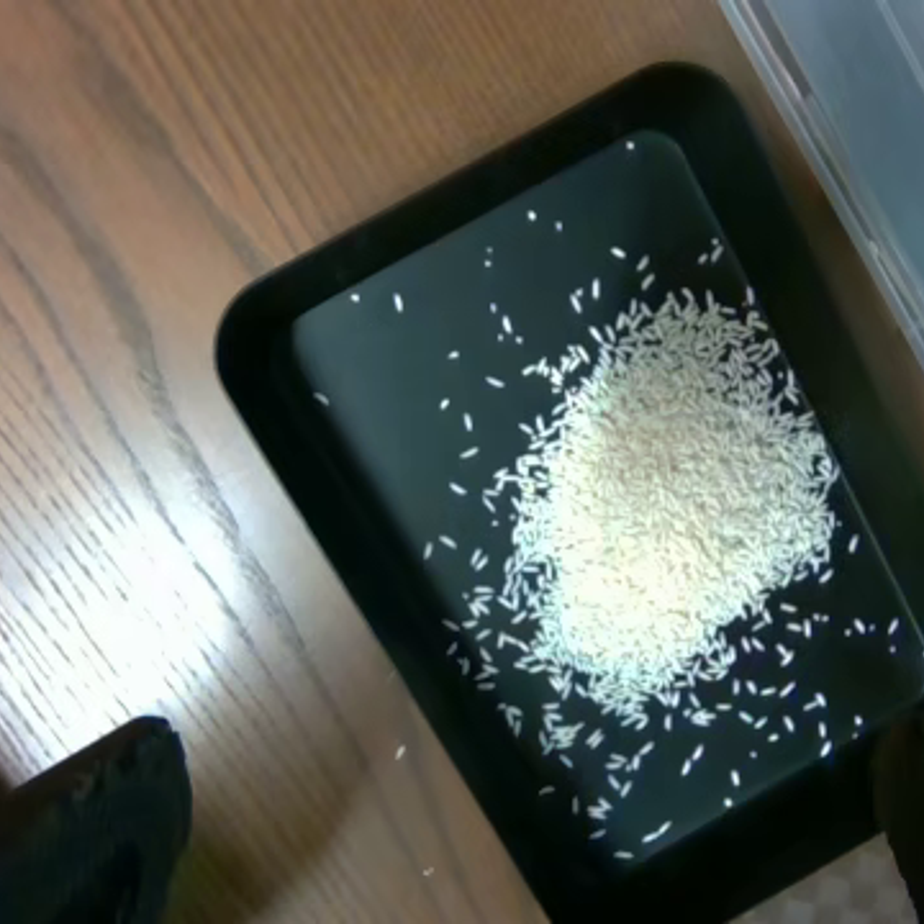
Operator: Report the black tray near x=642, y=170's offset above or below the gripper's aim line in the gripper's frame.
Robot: 0.035 metres up relative to the gripper axis.
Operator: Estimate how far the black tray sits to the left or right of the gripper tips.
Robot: It's 0.042 metres to the right.
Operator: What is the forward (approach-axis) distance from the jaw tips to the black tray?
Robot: 0.245 metres or so.
